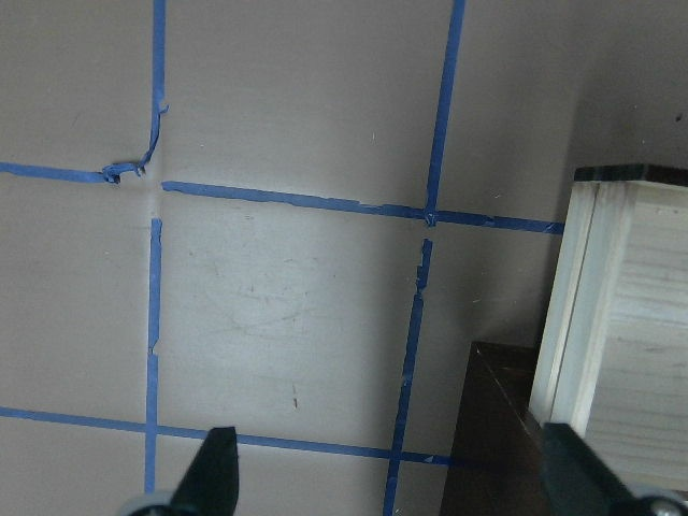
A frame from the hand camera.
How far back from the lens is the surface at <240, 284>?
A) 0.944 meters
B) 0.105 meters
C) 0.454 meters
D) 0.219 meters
C) 0.454 meters
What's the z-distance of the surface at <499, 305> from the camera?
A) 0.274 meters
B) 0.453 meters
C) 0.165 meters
B) 0.453 meters
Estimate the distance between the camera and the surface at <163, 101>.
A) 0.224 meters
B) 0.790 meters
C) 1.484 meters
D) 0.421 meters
D) 0.421 meters
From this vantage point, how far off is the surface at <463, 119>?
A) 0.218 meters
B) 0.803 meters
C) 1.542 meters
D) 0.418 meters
D) 0.418 meters
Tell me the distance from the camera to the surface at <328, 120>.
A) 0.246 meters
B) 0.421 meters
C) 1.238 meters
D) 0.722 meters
B) 0.421 meters
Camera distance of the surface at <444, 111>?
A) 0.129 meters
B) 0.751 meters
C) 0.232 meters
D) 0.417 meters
D) 0.417 meters
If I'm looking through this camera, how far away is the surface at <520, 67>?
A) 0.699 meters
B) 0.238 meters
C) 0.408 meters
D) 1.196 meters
C) 0.408 meters
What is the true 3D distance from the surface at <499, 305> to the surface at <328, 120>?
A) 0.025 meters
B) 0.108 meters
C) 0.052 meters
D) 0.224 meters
D) 0.224 meters
